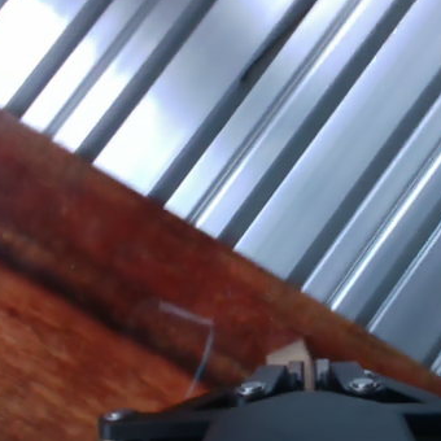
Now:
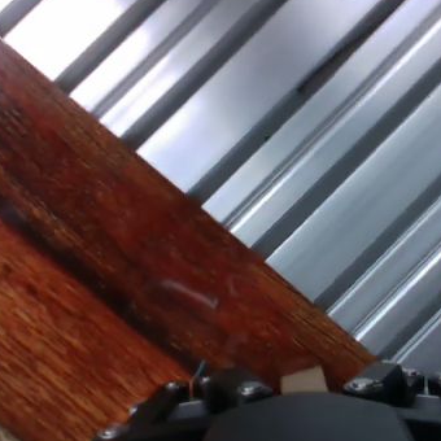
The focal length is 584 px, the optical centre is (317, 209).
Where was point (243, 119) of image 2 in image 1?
[195, 112]
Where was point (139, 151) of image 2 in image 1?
[97, 160]
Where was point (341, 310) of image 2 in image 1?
[315, 281]
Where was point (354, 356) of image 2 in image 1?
[332, 325]
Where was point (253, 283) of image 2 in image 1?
[225, 271]
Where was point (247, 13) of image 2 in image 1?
[179, 15]
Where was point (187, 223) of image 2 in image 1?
[153, 224]
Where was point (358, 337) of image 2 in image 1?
[334, 307]
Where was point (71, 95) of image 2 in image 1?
[26, 114]
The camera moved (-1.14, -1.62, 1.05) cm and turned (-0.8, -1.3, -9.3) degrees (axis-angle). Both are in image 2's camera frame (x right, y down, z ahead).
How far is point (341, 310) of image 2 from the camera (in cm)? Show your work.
Match in image 1: (315, 281)
Lens distortion: small
Corrected for the turn = (315, 281) rotated by (0.8, 1.3, 9.3) degrees = (317, 273)
Disparity in y = 273 - 310 = -37 px
Pixels from centre = 273 - 209 = 64 px
Depth = (focal length * move down - pixels from centre * move ahead) / disparity = (584 * (-1.62) - 64 * 1.05) / (-37) = (-946.08 - 67.2) / (-37) = -1013.28 / (-37) = 27.4 cm
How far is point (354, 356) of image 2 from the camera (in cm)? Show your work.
Match in image 1: (332, 325)
Lens distortion: small
Corrected for the turn = (332, 325) rotated by (0.8, 1.3, 9.3) degrees = (327, 319)
Disparity in y = 319 - 356 = -37 px
Pixels from centre = 319 - 209 = 110 px
Depth = (focal length * move down - pixels from centre * move ahead) / disparity = (584 * (-1.62) - 110 * 1.05) / (-37) = (-946.08 - 115.5) / (-37) = -1061.58 / (-37) = 28.7 cm
